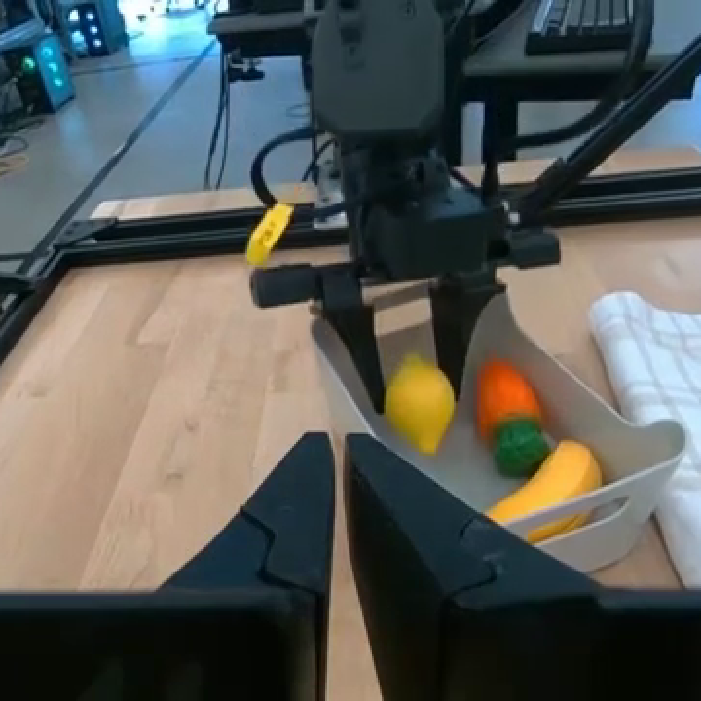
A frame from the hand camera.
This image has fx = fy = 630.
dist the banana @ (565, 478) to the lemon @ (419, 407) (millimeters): 87
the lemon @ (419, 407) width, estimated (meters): 0.042
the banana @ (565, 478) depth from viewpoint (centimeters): 33.6
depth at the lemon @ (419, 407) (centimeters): 37.2
